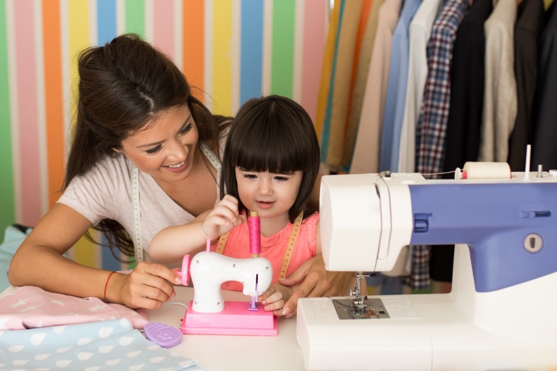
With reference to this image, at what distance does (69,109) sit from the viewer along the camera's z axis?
115 inches

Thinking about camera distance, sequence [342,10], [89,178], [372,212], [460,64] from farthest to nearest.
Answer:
[342,10], [460,64], [89,178], [372,212]

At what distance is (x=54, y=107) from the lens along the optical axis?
3018 millimetres

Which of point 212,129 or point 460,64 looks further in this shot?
point 460,64

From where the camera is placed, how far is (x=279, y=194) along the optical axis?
5.67 ft

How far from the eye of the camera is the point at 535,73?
2294 mm

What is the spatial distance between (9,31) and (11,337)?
2008 mm

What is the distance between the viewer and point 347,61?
8.39 feet

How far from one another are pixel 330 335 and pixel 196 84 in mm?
1951

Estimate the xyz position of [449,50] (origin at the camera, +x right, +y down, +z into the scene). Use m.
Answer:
(0.59, -0.47, 2.33)

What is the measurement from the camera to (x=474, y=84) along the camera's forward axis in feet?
7.58

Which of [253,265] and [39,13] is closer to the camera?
[253,265]

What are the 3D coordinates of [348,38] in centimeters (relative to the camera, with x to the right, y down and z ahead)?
(27, -56, 257)

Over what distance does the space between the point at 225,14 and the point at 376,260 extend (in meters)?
1.93

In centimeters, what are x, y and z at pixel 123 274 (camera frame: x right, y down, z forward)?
(-36, 21, 156)

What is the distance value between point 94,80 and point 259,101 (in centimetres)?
43

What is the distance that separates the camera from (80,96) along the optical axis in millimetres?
1769

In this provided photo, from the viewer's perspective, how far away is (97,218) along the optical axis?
189cm

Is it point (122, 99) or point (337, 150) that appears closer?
point (122, 99)

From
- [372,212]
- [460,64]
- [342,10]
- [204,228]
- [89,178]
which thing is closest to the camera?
[372,212]

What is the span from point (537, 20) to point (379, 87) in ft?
1.90

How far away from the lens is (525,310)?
4.10 feet

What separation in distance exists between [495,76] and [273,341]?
141cm
